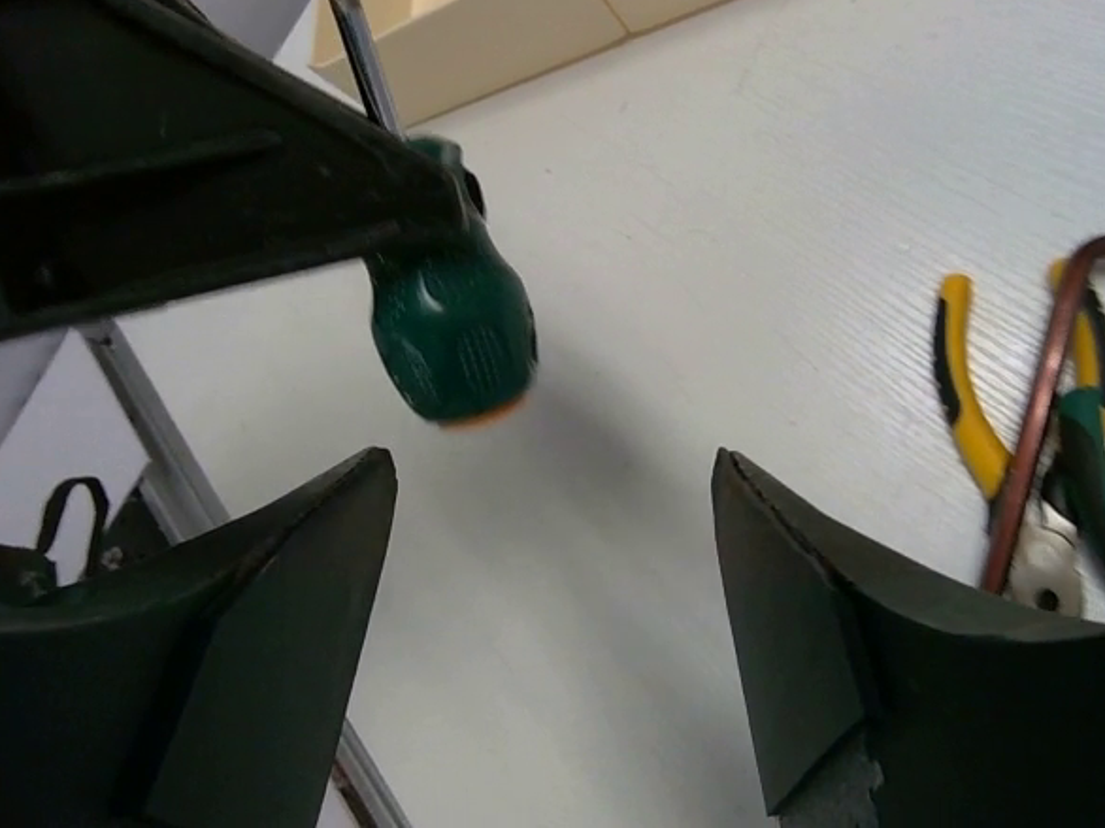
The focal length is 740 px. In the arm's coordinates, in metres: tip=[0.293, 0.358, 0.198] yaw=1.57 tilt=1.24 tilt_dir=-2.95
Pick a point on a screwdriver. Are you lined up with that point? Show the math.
Screwdriver: at (455, 329)
Spot straight below the gripper: (786, 545)
Offset right in the image ≈ -0.007 m
Offset up in the image ≈ 0.024 m
Image right, in the arm's axes = (cos(yaw), sin(yaw)) = (cos(1.57), sin(1.57)) = (0.001, 1.000)
Image up, in the arm's axes = (-sin(yaw), cos(yaw)) = (-1.000, 0.001)
Move = offset right × image right + offset up × image up = -0.007 × (0.001, 1.000) + 0.024 × (-1.000, 0.001) = (-0.024, -0.007) m
Target = tip + move = (0.293, 0.358) + (-0.024, -0.007) = (0.269, 0.351) m
Distance to move = √((-0.024)² + (-0.007)²) = 0.025 m
Lined up (within 0.02 m)? 0.025 ≥ 0.02, so no
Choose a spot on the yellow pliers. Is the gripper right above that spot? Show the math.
Yellow pliers: at (1045, 581)
Spot straight below the gripper: (786, 545)
Offset right in the image ≈ 0.089 m
Offset up in the image ≈ -0.016 m
Image right, in the arm's axes = (cos(yaw), sin(yaw)) = (cos(1.57), sin(1.57)) = (0.001, 1.000)
Image up, in the arm's axes = (-sin(yaw), cos(yaw)) = (-1.000, 0.001)
Move = offset right × image right + offset up × image up = 0.089 × (0.001, 1.000) + (-0.016) × (-1.000, 0.001) = (0.016, 0.089) m
Target = tip + move = (0.293, 0.358) + (0.016, 0.089) = (0.309, 0.447) m
Distance to move = √(0.016² + 0.089²) = 0.090 m
Lined up (within 0.02 m)? 0.090 ≥ 0.02, so no
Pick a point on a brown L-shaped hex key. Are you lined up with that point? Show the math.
Brown L-shaped hex key: at (1104, 248)
Spot straight below the gripper: (786, 545)
Offset right in the image ≈ 0.123 m
Offset up in the image ≈ 0.093 m
Image right, in the arm's axes = (cos(yaw), sin(yaw)) = (cos(1.57), sin(1.57)) = (0.001, 1.000)
Image up, in the arm's axes = (-sin(yaw), cos(yaw)) = (-1.000, 0.001)
Move = offset right × image right + offset up × image up = 0.123 × (0.001, 1.000) + 0.093 × (-1.000, 0.001) = (-0.093, 0.123) m
Target = tip + move = (0.293, 0.358) + (-0.093, 0.123) = (0.200, 0.481) m
Distance to move = √((-0.093)² + 0.123²) = 0.154 m
Lined up (within 0.02 m)? 0.154 ≥ 0.02, so no
